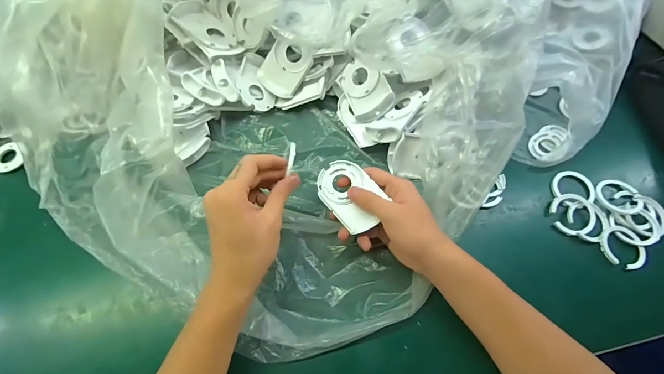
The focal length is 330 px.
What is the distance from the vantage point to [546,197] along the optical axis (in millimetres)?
409

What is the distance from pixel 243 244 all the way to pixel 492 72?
0.336 m

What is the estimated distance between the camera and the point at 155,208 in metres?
0.379

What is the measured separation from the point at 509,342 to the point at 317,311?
7.33 inches

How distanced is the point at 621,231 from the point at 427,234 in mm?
267

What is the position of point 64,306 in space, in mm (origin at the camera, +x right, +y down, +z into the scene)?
(-289, 129, 358)

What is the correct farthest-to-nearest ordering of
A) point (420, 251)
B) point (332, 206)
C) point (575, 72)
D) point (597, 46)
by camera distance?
point (597, 46)
point (575, 72)
point (332, 206)
point (420, 251)

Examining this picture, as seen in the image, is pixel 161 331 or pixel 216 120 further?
pixel 216 120

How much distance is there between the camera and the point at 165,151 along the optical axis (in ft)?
1.164

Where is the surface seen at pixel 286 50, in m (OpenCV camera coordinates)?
(-0.061, -0.186, 0.445)

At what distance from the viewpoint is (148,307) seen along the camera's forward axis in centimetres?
35.4

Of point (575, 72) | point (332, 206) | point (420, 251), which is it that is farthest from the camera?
point (575, 72)

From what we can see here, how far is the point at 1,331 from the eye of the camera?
1.147 feet

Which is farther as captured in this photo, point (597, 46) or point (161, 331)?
point (597, 46)

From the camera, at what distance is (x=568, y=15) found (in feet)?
1.580

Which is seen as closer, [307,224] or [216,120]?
[307,224]

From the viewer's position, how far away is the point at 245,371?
1.073ft

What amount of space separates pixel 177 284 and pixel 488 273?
31.1 cm

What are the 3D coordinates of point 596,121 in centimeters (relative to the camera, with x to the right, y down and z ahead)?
(33.8, -8.4, 40.7)

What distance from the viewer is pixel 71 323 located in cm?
35.0

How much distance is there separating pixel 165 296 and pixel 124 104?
0.229 metres

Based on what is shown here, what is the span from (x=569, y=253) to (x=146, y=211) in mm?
495

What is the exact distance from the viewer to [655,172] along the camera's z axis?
442 mm
